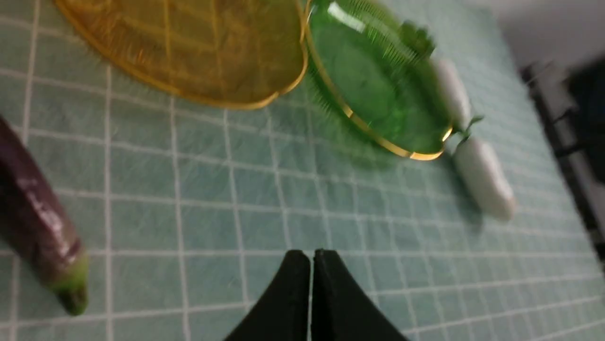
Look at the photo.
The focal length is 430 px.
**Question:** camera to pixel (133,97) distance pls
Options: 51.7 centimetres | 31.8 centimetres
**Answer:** 31.8 centimetres

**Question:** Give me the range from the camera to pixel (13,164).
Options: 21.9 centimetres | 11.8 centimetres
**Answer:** 21.9 centimetres

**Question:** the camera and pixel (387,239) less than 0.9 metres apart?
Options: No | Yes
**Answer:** Yes

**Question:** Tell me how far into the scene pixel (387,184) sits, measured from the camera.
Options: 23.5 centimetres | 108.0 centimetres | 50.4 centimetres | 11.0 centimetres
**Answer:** 50.4 centimetres

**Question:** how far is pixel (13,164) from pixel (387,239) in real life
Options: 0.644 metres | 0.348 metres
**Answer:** 0.348 metres

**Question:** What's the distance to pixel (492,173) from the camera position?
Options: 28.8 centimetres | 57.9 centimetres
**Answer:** 57.9 centimetres

